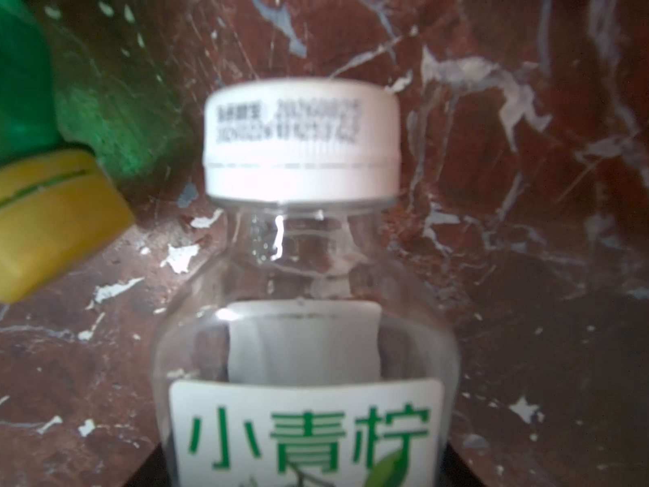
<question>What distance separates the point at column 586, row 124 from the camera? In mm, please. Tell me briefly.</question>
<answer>Measured from the camera, the point at column 586, row 124 is 89mm away.</answer>
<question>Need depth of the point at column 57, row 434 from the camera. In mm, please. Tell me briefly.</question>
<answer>In camera coordinates, the point at column 57, row 434 has a depth of 101mm.</answer>
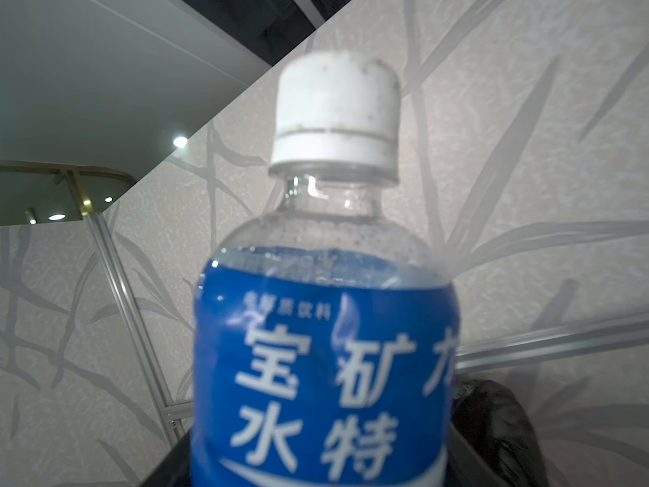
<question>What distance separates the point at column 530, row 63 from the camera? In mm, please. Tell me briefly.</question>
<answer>Measured from the camera, the point at column 530, row 63 is 373mm away.</answer>
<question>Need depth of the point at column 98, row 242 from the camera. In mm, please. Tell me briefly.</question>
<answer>In camera coordinates, the point at column 98, row 242 has a depth of 735mm.</answer>
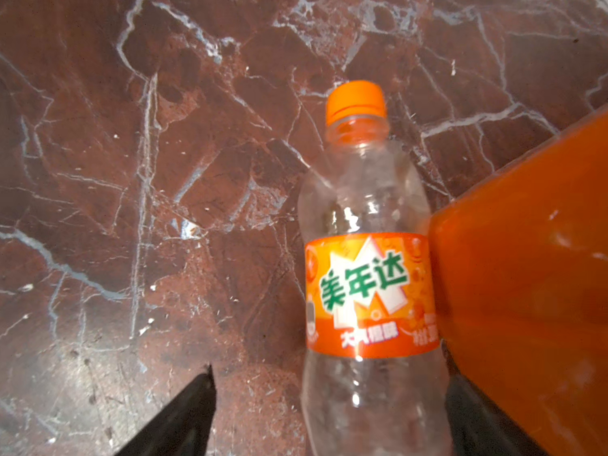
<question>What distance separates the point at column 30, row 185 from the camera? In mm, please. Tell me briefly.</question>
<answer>Measured from the camera, the point at column 30, row 185 is 157mm away.</answer>
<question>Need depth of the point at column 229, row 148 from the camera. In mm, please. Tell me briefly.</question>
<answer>In camera coordinates, the point at column 229, row 148 has a depth of 167mm.</answer>
